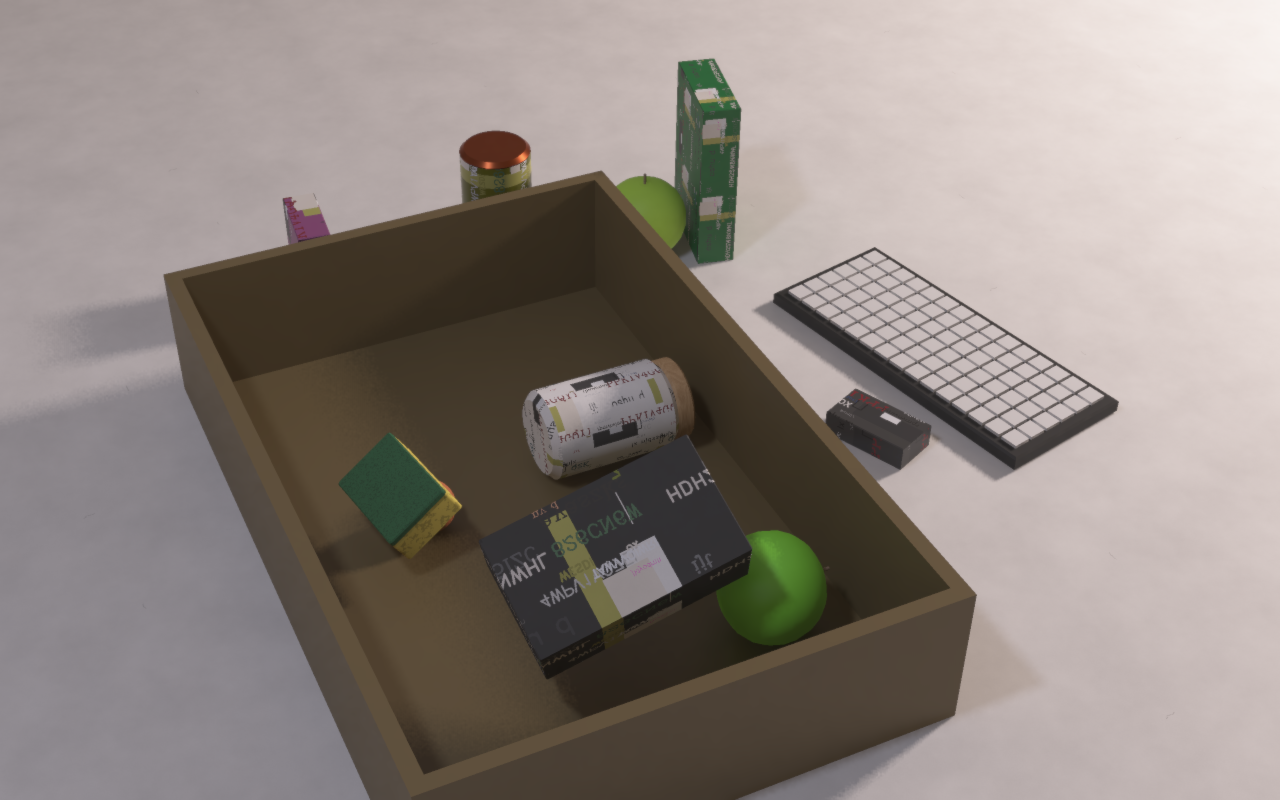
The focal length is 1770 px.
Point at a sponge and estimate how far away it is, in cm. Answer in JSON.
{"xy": [399, 495], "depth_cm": 133.8}
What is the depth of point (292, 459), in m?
1.47
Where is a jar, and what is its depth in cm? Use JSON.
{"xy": [607, 416], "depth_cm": 141.4}
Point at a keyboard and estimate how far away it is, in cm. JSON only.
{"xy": [947, 356], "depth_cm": 156.3}
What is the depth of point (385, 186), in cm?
180.7
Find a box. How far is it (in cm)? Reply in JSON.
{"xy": [617, 556], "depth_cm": 119.7}
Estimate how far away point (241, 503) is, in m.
1.40
